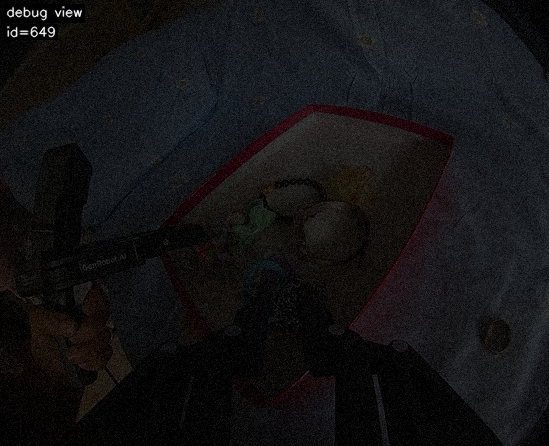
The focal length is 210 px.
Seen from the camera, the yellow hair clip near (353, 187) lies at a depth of 16.2 cm.
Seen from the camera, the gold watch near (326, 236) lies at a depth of 16.6 cm.
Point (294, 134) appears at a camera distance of 27.6 cm.
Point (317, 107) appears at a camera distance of 26.7 cm.
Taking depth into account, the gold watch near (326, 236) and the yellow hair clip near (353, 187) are 4.6 cm apart.
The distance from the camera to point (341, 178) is 17.0 cm.
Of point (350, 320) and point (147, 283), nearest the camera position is point (350, 320).
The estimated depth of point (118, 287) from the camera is 29.4 cm.
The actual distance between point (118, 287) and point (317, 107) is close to 45.3 cm.
